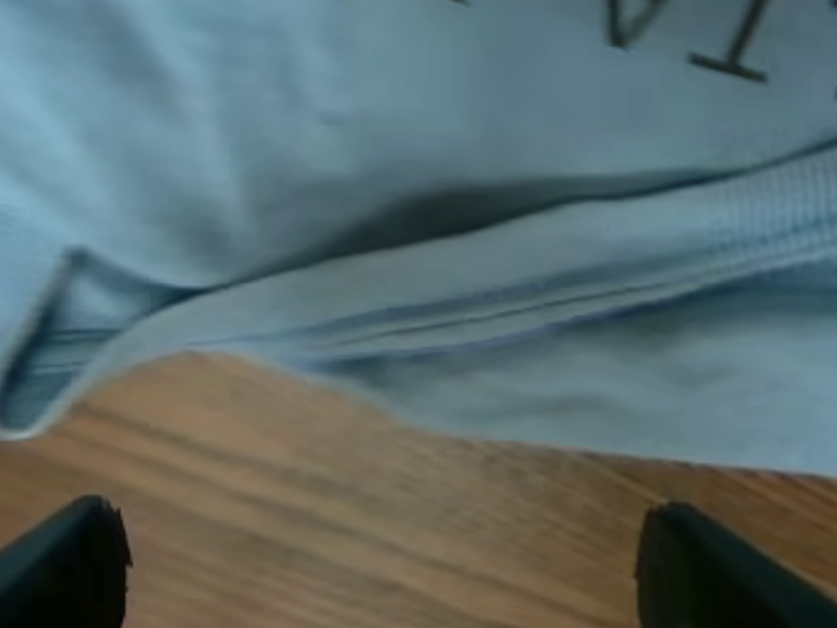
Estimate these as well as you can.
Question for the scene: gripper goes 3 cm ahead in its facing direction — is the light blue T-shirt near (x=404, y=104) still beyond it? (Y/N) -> Y
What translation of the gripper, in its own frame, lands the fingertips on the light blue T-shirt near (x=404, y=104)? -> right 0.4 cm; up 3.6 cm; forward 6.7 cm
